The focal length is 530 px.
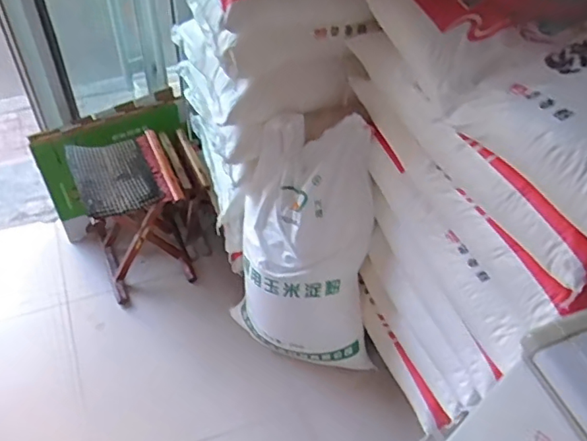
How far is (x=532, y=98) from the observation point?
0.916m

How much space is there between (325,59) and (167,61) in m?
1.196

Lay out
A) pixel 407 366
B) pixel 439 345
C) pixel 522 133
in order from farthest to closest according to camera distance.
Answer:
pixel 407 366, pixel 439 345, pixel 522 133

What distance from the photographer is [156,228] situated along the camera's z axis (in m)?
2.052

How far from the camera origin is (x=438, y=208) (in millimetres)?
1205

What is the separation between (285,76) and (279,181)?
0.280 metres

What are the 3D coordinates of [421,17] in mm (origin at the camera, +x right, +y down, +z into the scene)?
(245, -390, 1064)

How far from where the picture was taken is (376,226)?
4.838 ft

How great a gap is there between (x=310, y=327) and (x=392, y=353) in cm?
26.9

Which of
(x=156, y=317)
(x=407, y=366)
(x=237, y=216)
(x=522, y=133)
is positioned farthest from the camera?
(x=156, y=317)

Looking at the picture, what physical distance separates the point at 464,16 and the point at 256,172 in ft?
2.162

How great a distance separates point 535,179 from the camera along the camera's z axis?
88.7cm

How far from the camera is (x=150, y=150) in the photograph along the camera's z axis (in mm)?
1773

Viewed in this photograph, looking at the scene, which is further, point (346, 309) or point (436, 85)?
point (346, 309)

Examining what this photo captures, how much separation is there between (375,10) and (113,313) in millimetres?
1307

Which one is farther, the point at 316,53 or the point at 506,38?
the point at 316,53

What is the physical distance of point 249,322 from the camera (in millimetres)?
1703

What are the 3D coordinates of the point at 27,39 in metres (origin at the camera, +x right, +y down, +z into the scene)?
(-0.799, -0.541, 1.588)

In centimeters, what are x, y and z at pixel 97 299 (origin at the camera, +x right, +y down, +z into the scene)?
(-69.2, 27.8, 182.5)

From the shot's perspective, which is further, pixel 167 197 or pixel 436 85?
pixel 167 197

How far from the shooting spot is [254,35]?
4.355 ft

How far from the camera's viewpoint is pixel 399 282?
1.442 metres

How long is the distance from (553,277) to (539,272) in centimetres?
5.7
